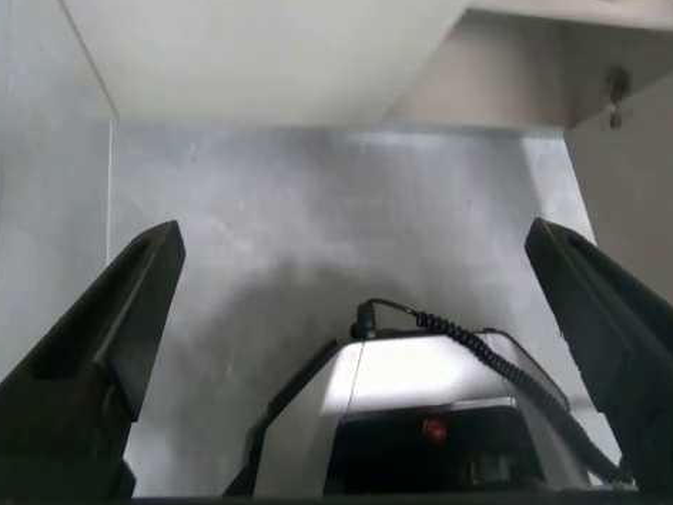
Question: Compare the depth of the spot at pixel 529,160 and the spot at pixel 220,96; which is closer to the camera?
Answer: the spot at pixel 220,96

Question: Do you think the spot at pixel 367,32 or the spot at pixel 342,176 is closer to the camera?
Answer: the spot at pixel 367,32

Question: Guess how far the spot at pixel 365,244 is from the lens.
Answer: approximately 846 millimetres

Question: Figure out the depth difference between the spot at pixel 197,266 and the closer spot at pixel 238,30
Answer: approximately 289 millimetres

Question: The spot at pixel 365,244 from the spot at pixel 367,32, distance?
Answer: approximately 413 millimetres

